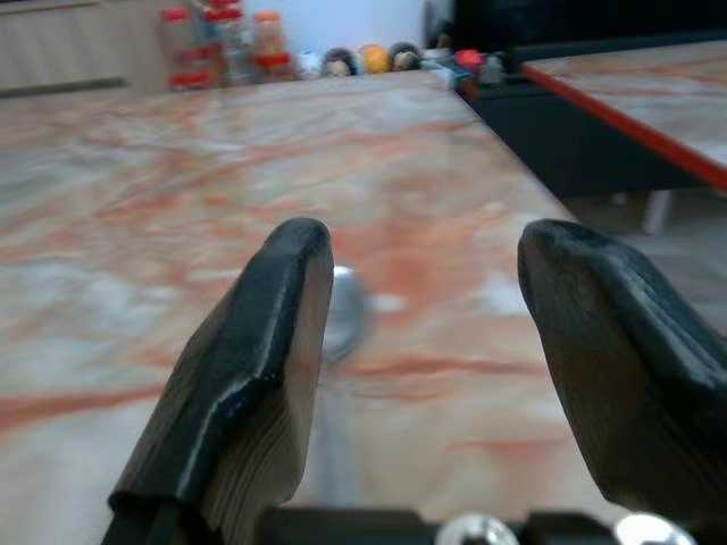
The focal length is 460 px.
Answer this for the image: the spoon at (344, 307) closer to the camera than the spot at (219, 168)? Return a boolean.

true

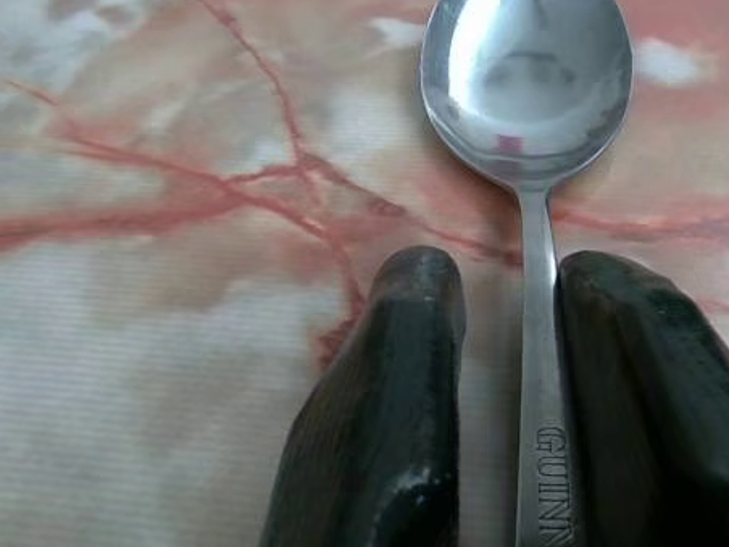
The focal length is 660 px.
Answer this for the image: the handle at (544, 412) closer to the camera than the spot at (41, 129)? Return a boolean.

true

